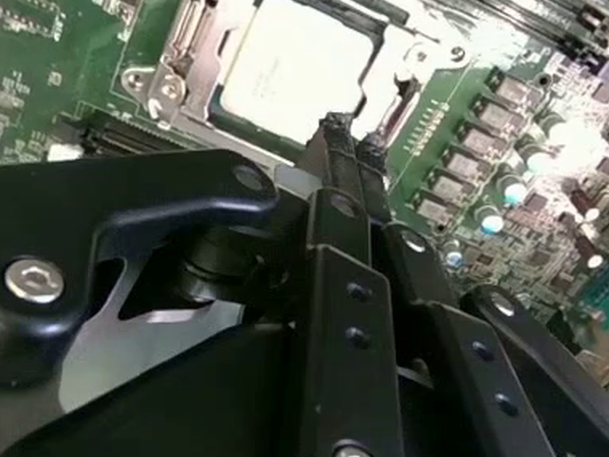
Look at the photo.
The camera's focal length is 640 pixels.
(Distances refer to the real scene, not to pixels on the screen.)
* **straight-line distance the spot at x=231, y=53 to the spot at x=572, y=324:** 7 in
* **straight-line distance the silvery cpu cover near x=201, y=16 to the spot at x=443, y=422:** 6 in
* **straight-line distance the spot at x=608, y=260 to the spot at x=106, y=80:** 8 in
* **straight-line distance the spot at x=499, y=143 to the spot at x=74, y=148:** 6 in
